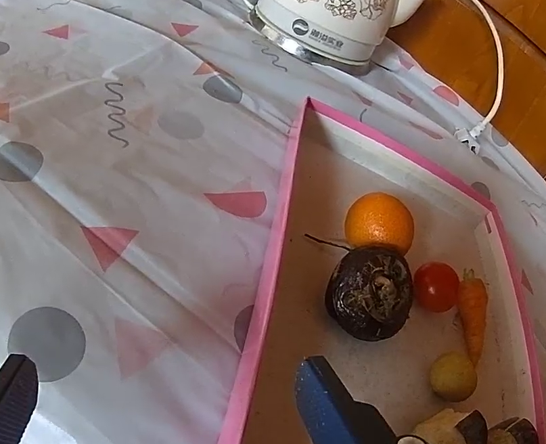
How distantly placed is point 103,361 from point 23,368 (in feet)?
0.175

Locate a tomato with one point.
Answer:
(438, 285)

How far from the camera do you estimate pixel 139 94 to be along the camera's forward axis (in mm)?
258

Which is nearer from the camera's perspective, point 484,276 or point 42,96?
point 42,96

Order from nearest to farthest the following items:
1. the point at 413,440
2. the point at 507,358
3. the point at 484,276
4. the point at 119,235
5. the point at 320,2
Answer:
the point at 413,440 → the point at 119,235 → the point at 507,358 → the point at 484,276 → the point at 320,2

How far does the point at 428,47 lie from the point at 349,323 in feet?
1.476

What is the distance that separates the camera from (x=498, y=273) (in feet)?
0.913

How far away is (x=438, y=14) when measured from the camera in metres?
0.465

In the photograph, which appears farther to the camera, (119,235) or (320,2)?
(320,2)

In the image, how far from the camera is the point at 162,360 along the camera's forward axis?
0.148m

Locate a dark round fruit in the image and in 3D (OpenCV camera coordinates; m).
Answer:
(369, 294), at (0.044, 0.032, 0.184)

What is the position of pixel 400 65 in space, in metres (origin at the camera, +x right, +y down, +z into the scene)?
(0.172, -0.197, 0.494)

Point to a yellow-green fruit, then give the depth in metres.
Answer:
(453, 375), 0.186 metres

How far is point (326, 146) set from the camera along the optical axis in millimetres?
297

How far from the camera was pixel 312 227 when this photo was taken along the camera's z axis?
0.233 meters

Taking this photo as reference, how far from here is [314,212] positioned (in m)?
0.243

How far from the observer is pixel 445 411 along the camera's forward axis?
169 mm

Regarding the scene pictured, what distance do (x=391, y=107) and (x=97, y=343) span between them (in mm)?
341

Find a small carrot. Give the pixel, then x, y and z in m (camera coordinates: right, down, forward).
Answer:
[473,315], at (0.128, 0.054, 0.234)

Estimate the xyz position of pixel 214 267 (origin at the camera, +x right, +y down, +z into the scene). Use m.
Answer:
(-0.027, 0.021, 0.189)

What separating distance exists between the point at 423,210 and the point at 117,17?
0.967ft
